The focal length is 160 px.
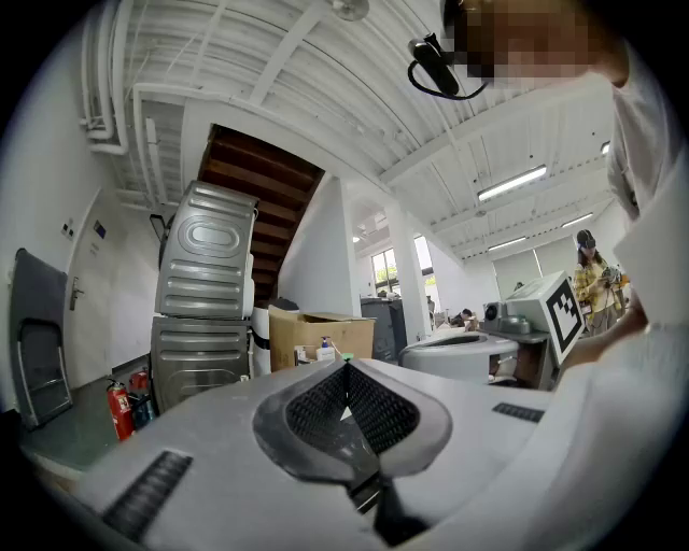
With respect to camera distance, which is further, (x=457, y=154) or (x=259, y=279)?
(x=259, y=279)

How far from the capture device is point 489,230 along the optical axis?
3.66m

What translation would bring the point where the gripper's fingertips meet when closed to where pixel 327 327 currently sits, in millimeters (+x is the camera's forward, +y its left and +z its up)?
(735, 102, -235)

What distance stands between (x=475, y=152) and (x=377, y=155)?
1.40 meters

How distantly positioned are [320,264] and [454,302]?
6.15 metres

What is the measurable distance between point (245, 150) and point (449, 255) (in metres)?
5.49

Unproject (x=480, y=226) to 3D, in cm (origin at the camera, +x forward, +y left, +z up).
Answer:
(345.5, -356.7, 126.0)

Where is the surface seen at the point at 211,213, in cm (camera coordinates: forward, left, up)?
(80.5, 83.0, 37.8)

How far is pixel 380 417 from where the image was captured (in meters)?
0.06

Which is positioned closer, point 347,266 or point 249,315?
point 249,315

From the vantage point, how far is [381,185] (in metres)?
1.98

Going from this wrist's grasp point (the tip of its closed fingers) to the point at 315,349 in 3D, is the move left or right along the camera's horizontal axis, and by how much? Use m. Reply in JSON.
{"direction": "left", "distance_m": 0.153}

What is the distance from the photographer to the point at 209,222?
0.79m

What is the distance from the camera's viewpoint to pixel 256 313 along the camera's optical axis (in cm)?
152.6

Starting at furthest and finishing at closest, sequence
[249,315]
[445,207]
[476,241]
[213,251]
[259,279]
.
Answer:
1. [476,241]
2. [445,207]
3. [259,279]
4. [249,315]
5. [213,251]

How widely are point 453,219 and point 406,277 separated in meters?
2.41

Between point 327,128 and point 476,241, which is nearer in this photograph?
point 327,128

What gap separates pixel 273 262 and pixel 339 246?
4.717ft

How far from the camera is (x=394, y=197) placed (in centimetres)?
217.1

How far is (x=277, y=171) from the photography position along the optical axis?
5.248 ft

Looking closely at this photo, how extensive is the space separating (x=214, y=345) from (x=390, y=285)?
4182 mm

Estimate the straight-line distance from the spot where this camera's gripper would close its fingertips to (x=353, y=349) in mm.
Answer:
932

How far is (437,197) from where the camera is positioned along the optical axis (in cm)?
256.3

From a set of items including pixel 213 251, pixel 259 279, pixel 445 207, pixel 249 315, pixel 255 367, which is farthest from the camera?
pixel 445 207

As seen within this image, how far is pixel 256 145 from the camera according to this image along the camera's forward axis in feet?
4.41

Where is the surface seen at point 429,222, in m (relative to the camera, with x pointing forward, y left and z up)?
(3.360, -1.905, 1.186)

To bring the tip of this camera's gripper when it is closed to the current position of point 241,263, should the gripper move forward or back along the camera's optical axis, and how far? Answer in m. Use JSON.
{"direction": "forward", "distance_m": 0.780}
